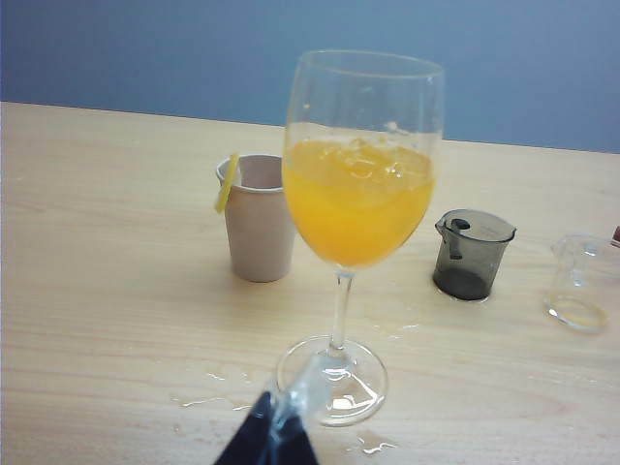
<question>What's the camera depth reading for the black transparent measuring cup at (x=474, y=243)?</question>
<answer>The range from the camera to the black transparent measuring cup at (x=474, y=243) is 34.8cm.</answer>
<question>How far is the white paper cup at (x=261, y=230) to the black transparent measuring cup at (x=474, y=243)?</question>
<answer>The white paper cup at (x=261, y=230) and the black transparent measuring cup at (x=474, y=243) are 16.9cm apart.</answer>
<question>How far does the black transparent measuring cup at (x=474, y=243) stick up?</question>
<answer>The black transparent measuring cup at (x=474, y=243) stands 6.1cm high.</answer>
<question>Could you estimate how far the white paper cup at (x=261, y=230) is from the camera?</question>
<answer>The camera sees the white paper cup at (x=261, y=230) at a depth of 34.5cm.</answer>
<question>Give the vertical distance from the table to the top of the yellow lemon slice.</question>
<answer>The top of the yellow lemon slice is 10.8cm above the table.</answer>
